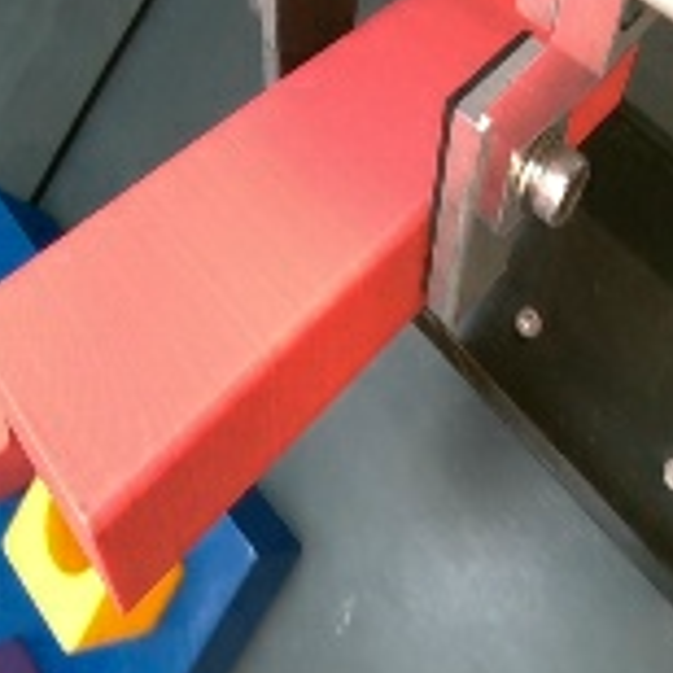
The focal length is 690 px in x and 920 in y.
Checking the point at column 76, row 395 against the point at column 539, row 548, the one with less depth is the point at column 76, row 395.
In this image, the depth of the point at column 308, row 181 is roughly 13 cm.
From the lens, the point at column 194, row 325 is about 11 cm away.
The depth of the point at column 233, row 277 is 12 cm.
The point at column 308, row 181 and the point at column 233, row 277 are 2 cm apart.
From the lens, the point at column 80, row 465 is about 10 cm away.
By my estimate, the point at column 452, row 382 is 32 cm from the camera.
